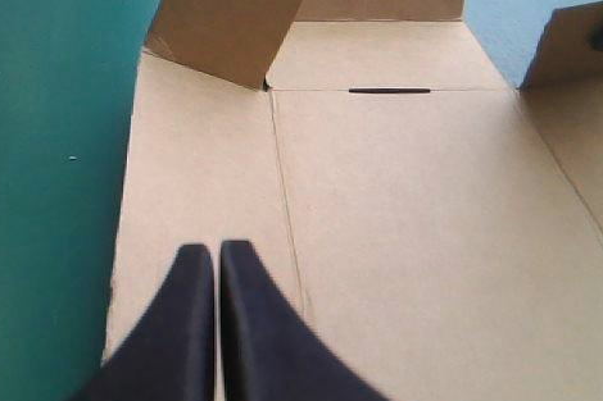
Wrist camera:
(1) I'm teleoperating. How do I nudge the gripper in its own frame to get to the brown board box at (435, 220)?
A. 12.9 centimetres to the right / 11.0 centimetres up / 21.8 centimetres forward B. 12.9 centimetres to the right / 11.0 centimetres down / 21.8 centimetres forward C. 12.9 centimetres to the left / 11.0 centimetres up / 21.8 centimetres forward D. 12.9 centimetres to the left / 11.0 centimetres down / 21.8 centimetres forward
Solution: B
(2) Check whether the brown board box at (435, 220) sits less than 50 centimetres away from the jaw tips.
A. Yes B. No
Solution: A
